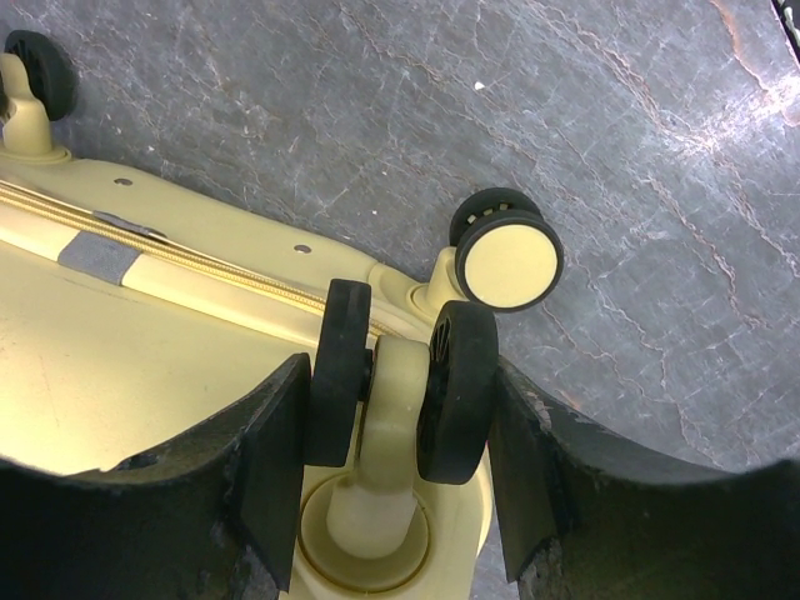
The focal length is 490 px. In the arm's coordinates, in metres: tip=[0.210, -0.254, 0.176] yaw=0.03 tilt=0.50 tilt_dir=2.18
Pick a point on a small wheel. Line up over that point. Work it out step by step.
Small wheel: pixel (340, 369)
Going straight down, the gripper lands at: (399, 362)
Offset right in the picture ~ -0.009 m
Offset up in the picture ~ 0.010 m
Picture right, in the arm's axes = (cos(yaw), sin(yaw)) = (cos(0.03), sin(0.03)) = (1.000, 0.030)
Picture up, in the arm's axes = (-sin(yaw), cos(yaw)) = (-0.030, 1.000)
Move = offset right * picture right + offset up * picture up = -0.009 * (1.000, 0.030) + 0.010 * (-0.030, 1.000) = (-0.009, 0.010) m
New position = tip + move = (0.210, -0.254) + (-0.009, 0.010) = (0.201, -0.244) m
Length of the move = sqrt((-0.009)**2 + 0.010**2) = 0.013 m
Already lined up (within 0.02 m)? 0.013 < 0.02, so yes
